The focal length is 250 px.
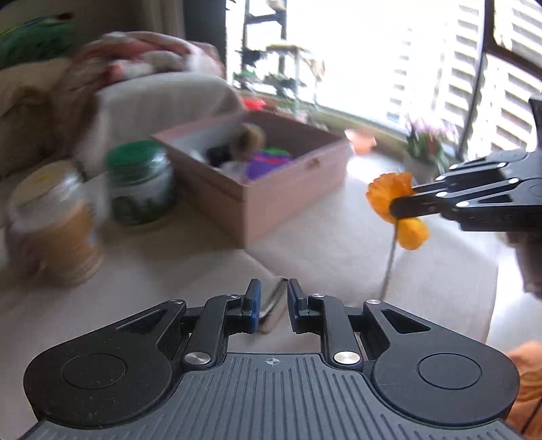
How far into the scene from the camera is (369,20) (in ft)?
5.350

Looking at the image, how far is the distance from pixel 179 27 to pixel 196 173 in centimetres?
75.9

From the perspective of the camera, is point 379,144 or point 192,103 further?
point 379,144

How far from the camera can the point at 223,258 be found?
0.754 feet

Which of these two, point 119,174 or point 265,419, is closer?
point 265,419

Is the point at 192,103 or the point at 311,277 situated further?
the point at 192,103

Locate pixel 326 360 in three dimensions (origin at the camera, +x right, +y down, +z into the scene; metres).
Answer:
(0.015, 0.037, 0.062)

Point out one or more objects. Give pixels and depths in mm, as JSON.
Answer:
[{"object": "flower", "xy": [386, 196], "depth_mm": 197}, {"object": "open pink box", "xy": [257, 206], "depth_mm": 231}]

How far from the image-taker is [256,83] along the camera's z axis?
2.272m

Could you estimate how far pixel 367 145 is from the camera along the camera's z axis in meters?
1.891

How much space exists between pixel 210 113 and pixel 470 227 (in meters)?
0.438

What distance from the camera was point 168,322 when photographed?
0.247 ft

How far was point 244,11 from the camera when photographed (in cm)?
223.6

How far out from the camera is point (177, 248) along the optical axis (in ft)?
0.777

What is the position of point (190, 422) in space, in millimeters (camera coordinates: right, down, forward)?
(-17, 41, 38)

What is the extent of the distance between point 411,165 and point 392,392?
1780mm

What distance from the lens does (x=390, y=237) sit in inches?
10.53

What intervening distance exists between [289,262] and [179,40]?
58.0cm
